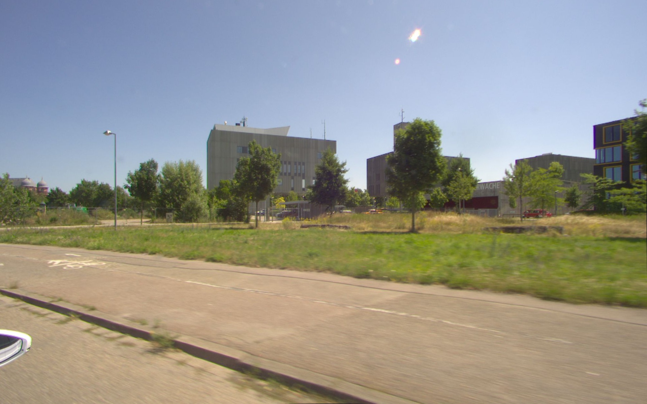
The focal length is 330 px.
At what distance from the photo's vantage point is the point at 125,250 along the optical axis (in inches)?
437

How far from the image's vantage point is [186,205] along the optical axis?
45.7 meters

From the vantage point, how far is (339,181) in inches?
1635

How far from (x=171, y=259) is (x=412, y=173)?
15.4m

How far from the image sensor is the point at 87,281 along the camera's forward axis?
663cm

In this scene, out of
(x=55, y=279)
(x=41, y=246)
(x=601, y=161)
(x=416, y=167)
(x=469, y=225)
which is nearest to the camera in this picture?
(x=55, y=279)

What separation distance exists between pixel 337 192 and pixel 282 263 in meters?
33.5

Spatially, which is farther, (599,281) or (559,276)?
(559,276)

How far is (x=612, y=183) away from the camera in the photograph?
51.1m

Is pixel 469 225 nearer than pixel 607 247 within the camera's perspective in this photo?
No

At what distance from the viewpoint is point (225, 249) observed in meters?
10.8

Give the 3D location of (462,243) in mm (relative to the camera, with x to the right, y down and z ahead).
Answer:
(5534, 1351, 13258)

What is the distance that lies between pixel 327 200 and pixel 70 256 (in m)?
33.0

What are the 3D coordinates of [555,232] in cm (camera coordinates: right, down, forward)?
(1127, 115, 1610)

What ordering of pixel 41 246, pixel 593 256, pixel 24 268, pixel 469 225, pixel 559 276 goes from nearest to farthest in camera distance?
pixel 559 276
pixel 24 268
pixel 593 256
pixel 41 246
pixel 469 225

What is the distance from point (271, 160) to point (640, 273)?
23171mm

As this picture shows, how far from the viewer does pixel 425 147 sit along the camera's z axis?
2115 centimetres

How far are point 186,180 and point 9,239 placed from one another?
3297 cm

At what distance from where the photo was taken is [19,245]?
13.1 meters

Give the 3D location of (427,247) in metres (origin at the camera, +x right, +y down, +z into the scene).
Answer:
(3.65, 1.35, 11.70)

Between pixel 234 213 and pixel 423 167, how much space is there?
34848 mm

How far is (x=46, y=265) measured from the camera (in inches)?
332
